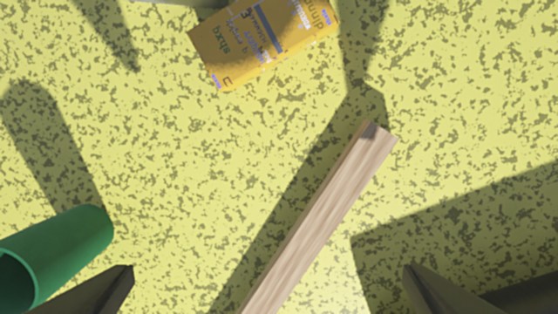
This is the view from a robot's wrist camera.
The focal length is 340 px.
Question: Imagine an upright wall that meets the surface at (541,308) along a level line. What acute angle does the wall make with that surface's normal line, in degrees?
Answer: 74

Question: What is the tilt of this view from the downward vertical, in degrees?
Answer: 13

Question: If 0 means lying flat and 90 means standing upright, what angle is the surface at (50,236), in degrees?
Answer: 88

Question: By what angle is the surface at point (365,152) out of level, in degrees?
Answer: 0

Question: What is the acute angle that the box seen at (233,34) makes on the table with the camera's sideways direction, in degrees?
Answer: 29

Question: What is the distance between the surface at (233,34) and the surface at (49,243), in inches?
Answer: 5

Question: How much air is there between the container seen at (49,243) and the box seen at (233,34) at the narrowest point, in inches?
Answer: 4

